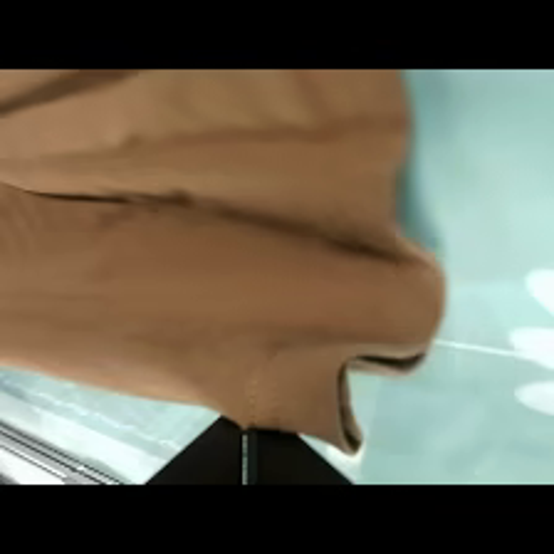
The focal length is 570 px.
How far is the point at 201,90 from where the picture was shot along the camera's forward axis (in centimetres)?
18.8

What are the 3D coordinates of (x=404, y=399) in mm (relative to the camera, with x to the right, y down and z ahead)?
(70, 39, 244)

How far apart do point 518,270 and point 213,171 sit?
0.107 meters

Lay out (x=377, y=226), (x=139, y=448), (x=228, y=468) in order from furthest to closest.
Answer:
(x=139, y=448)
(x=377, y=226)
(x=228, y=468)

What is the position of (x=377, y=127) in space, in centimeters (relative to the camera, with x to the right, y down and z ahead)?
(4.1, -5.5, 17.1)

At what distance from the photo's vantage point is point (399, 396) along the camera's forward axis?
0.245 meters

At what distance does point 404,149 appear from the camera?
0.173 meters

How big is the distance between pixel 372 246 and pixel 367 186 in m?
0.024

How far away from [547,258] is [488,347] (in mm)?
43

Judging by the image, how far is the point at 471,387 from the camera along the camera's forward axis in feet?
0.716

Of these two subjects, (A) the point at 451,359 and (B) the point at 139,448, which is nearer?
(A) the point at 451,359

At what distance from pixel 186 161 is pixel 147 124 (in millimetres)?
19

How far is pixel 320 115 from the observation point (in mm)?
175

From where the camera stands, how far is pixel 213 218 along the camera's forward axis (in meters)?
0.222

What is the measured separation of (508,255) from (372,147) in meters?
0.055

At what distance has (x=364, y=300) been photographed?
0.682 feet

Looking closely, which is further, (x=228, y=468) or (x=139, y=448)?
(x=139, y=448)

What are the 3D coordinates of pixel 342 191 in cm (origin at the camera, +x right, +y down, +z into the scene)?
(3.4, -3.9, 18.8)

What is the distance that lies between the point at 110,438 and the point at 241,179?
328 millimetres

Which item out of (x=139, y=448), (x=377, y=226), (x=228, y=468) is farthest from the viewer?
(x=139, y=448)

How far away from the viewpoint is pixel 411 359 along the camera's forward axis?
222mm

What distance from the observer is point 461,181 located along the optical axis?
17.2cm
